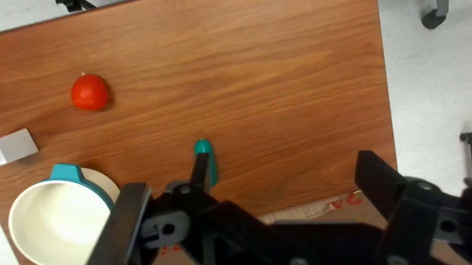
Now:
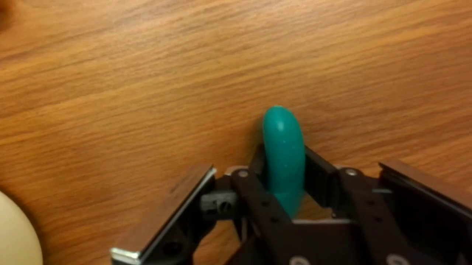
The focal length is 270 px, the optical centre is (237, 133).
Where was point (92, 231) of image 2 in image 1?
hidden
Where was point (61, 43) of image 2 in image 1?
[140, 116]
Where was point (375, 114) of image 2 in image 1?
[271, 144]
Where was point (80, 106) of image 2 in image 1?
[147, 142]
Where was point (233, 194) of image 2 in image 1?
on the gripper
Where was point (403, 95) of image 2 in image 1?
[282, 136]
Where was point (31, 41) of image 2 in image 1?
[127, 115]
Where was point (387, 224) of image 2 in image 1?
on the gripper
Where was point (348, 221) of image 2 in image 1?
on the gripper
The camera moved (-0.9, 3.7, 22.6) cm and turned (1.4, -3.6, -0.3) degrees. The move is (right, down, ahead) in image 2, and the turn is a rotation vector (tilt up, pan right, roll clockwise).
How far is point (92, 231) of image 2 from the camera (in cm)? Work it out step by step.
Match in image 1: hidden, so can't triangulate
Depth by eye ≈ 17.7 cm
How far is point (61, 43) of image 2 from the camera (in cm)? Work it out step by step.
Match in image 1: (140, 116)
Lens distortion: small
Without the rotation = (140, 116) rotated by (-1.4, 3.6, 0.3) degrees = (159, 122)
Disparity in x = 159 - 61 = 98 px
Pixels from centre = 159 - 237 = -78 px
Depth = (focal length · move right - pixels from centre · move ahead) / disparity = (270 · (-0.9) - (-78) · 22.6) / 98 = (-243 - (-1762.8)) / 98 = 1519.8 / 98 = 15.5 cm
